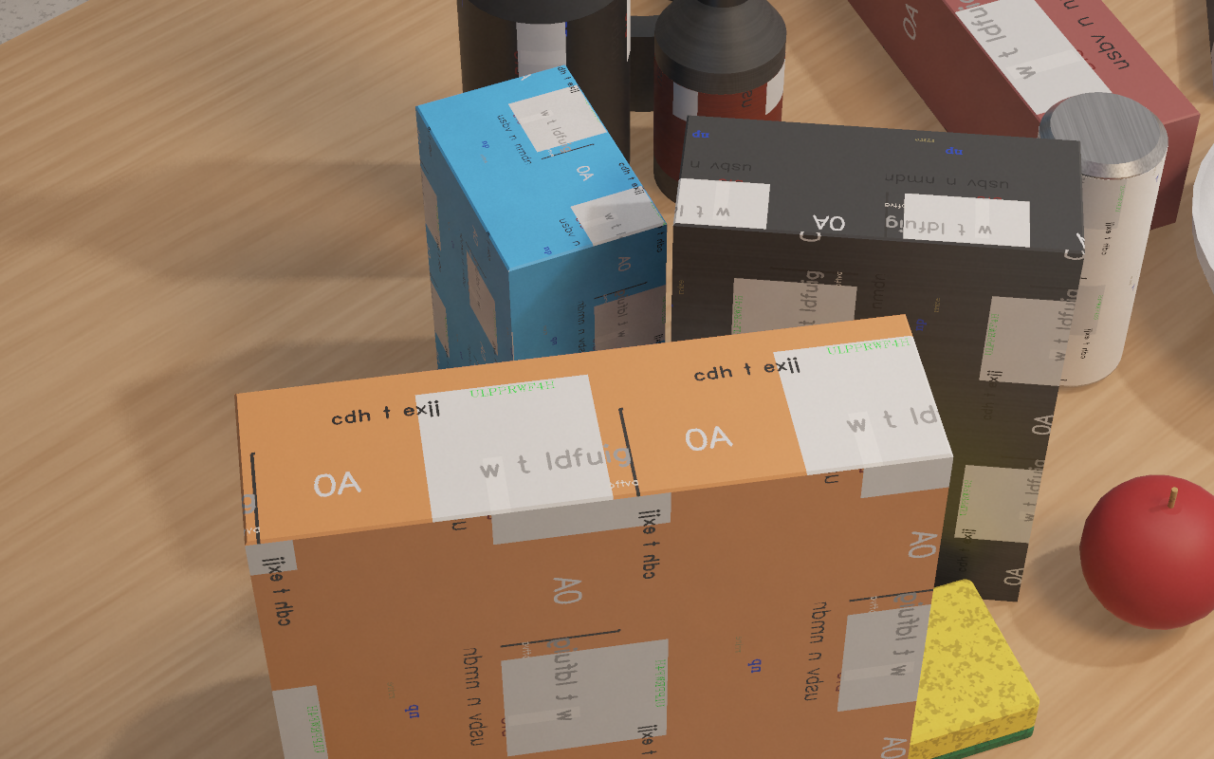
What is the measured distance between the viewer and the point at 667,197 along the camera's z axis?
116.4 cm

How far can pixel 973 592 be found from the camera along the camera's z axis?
3.179 ft

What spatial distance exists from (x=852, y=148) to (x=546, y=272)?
0.410ft

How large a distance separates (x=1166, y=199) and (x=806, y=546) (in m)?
0.500

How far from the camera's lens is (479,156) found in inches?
37.31

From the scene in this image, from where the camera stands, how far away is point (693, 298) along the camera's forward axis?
2.901ft

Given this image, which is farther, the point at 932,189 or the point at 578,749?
the point at 932,189

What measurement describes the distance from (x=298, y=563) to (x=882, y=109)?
24.14 inches

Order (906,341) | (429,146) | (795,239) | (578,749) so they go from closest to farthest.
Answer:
(906,341) < (578,749) < (795,239) < (429,146)

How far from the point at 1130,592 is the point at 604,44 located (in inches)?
12.67

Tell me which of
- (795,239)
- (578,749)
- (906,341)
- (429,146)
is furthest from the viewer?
(429,146)

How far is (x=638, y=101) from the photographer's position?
47.30 inches

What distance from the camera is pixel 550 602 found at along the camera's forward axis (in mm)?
698

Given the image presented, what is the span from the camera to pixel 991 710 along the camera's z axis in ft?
3.052

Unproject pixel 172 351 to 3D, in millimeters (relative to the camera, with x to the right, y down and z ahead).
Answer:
(-198, -13, 1096)

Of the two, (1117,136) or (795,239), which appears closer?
(795,239)

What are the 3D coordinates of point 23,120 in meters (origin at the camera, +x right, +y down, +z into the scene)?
(-0.293, -0.130, 1.206)

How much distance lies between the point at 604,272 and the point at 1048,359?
172 mm

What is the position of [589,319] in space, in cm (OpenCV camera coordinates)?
(-0.7, -2.4, 94.2)

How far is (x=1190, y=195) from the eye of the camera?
3.812ft

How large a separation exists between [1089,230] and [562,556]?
1.311 feet

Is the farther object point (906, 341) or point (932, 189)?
point (932, 189)

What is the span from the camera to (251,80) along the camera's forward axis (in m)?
1.225
